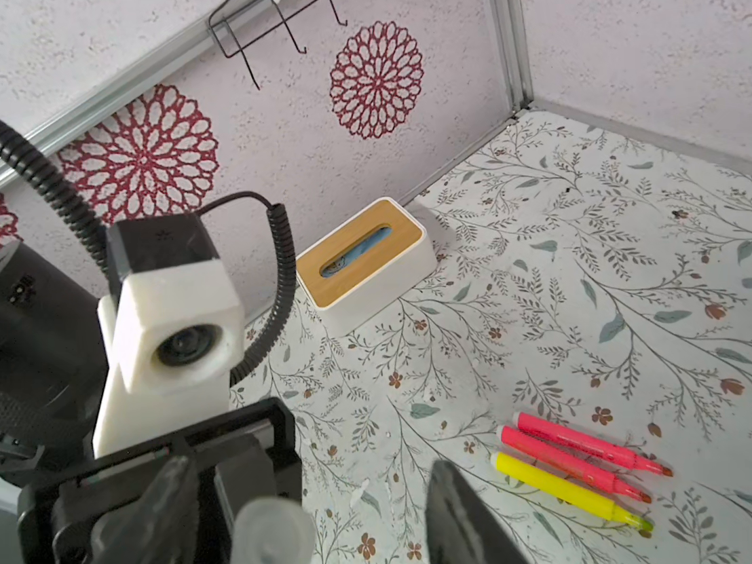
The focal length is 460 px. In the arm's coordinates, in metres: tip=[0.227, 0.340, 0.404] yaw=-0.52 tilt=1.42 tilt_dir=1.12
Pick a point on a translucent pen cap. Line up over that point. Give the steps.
Translucent pen cap: at (270, 550)
Spot straight below the gripper: below the picture
Error right in the picture ≈ -0.006 m
Error up in the picture ≈ -0.012 m, ignoring height (the point only appears above the landing spot because of the viewpoint)
Picture right, in the arm's axes = (cos(yaw), sin(yaw)) = (cos(-0.52), sin(-0.52)) = (0.868, -0.497)
Picture up, in the arm's axes = (-sin(yaw), cos(yaw)) = (0.497, 0.868)
Move = error right * picture right + error up * picture up = -0.006 * (0.868, -0.497) + (-0.012) * (0.497, 0.868) = (-0.011, -0.007) m
Target = tip + move = (0.227, 0.340) + (-0.011, -0.007) = (0.216, 0.333) m
Length of the move = sqrt((-0.011)^2 + (-0.007)^2) = 0.013 m
Already lined up (within 0.02 m)? 0.013 < 0.02, so yes
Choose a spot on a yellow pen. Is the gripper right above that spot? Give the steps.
Yellow pen: at (565, 489)
Spot straight below the gripper: below the picture
Error right in the picture ≈ 0.066 m
Error up in the picture ≈ 0.140 m
Picture right, in the arm's axes = (cos(yaw), sin(yaw)) = (cos(-0.52), sin(-0.52)) = (0.868, -0.497)
Picture up, in the arm's axes = (-sin(yaw), cos(yaw)) = (0.497, 0.868)
Move = error right * picture right + error up * picture up = 0.066 * (0.868, -0.497) + 0.140 * (0.497, 0.868) = (0.127, 0.089) m
Target = tip + move = (0.227, 0.340) + (0.127, 0.089) = (0.354, 0.429) m
Length of the move = sqrt(0.127^2 + 0.089^2) = 0.155 m
Lined up (within 0.02 m)? 0.155 >= 0.02, so no
